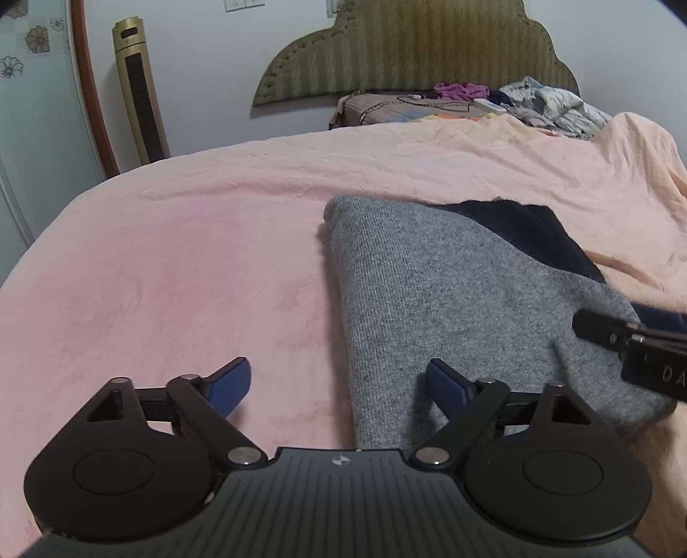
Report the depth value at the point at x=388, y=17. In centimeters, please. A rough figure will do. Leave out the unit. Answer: 105
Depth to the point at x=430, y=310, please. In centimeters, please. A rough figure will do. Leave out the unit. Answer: 19
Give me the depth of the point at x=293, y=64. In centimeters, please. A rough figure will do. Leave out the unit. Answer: 113
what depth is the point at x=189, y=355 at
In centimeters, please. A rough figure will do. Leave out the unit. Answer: 22
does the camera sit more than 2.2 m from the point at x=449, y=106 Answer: No.
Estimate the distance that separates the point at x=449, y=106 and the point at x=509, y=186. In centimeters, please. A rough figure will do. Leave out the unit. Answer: 91
